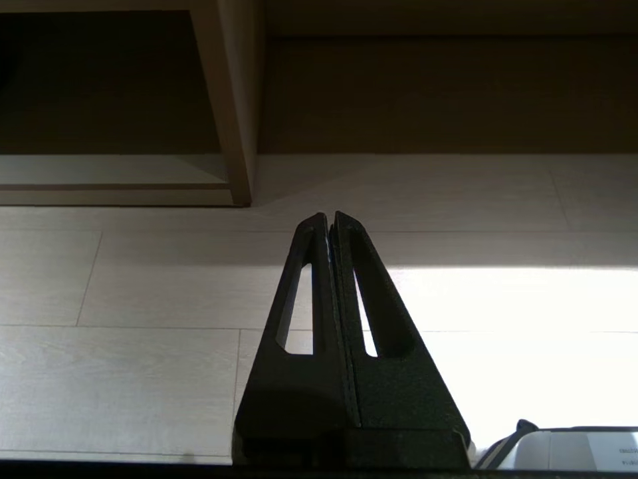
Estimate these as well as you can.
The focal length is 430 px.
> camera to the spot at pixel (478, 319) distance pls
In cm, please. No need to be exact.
I'd estimate 74 cm.
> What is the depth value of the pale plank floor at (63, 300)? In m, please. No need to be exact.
Maybe 0.74 m.
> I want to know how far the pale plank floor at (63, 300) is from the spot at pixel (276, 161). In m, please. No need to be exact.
About 0.48 m.
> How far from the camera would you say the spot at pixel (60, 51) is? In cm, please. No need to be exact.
96 cm or so.
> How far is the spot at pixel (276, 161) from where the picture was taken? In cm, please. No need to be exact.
Estimated at 90 cm.
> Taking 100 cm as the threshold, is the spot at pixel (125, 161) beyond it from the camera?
No.
